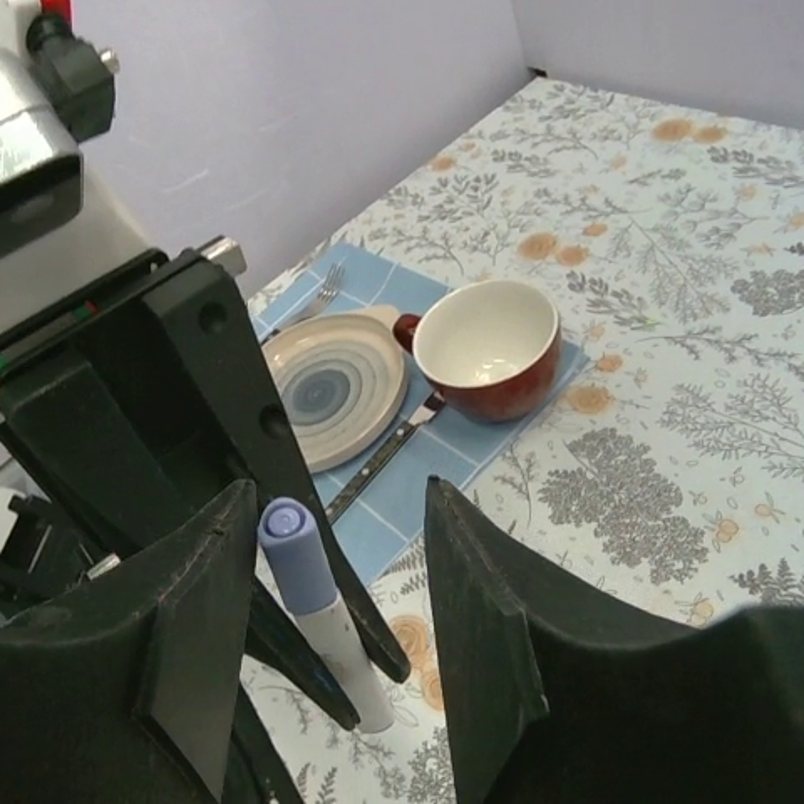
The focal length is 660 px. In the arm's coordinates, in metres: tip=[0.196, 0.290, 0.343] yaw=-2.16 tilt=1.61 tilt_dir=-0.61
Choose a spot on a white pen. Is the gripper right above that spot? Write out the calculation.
White pen: at (288, 536)
Going straight down, the gripper lands at: (564, 802)
Gap right in the image ≈ -0.010 m
Gap up in the image ≈ -0.012 m, after correcting for the viewing angle (in raw pixels, the point is above the landing spot)
Image right, in the arm's axes = (cos(yaw), sin(yaw)) = (cos(-2.16), sin(-2.16)) = (-0.556, -0.831)
Image up, in the arm's axes = (-sin(yaw), cos(yaw)) = (0.831, -0.556)
Move = gap right * image right + gap up * image up = -0.010 * (-0.556, -0.831) + (-0.012) * (0.831, -0.556) = (-0.004, 0.015) m
New position = tip + move = (0.196, 0.290) + (-0.004, 0.015) = (0.192, 0.305) m
Distance to move = sqrt((-0.004)^2 + 0.015^2) = 0.016 m
Lined up (within 0.02 m)? 0.016 < 0.02, so yes
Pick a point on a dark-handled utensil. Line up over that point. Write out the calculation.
Dark-handled utensil: at (364, 478)
Going straight down, the gripper lands at: (564, 802)
Gap right in the image ≈ -0.111 m
Gap up in the image ≈ 0.247 m
Image right, in the arm's axes = (cos(yaw), sin(yaw)) = (cos(-2.16), sin(-2.16)) = (-0.556, -0.831)
Image up, in the arm's axes = (-sin(yaw), cos(yaw)) = (0.831, -0.556)
Move = gap right * image right + gap up * image up = -0.111 * (-0.556, -0.831) + 0.247 * (0.831, -0.556) = (0.267, -0.045) m
New position = tip + move = (0.196, 0.290) + (0.267, -0.045) = (0.463, 0.245) m
Distance to move = sqrt(0.267^2 + (-0.045)^2) = 0.271 m
Lined up to begin with (within 0.02 m)? 0.271 >= 0.02, so no
